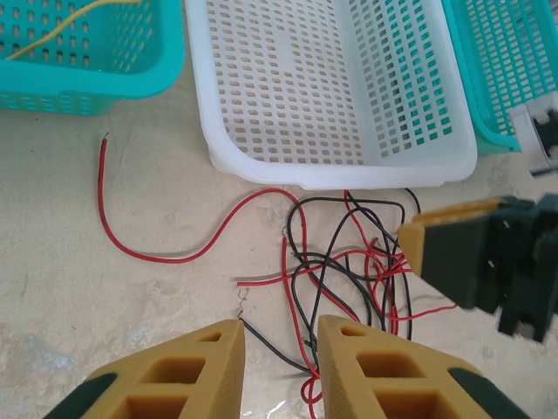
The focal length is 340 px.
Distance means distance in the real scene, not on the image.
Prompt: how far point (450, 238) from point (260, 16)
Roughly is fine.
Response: 30 cm

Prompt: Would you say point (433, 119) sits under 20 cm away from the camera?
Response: nope

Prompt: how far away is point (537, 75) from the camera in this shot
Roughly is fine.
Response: 49 cm

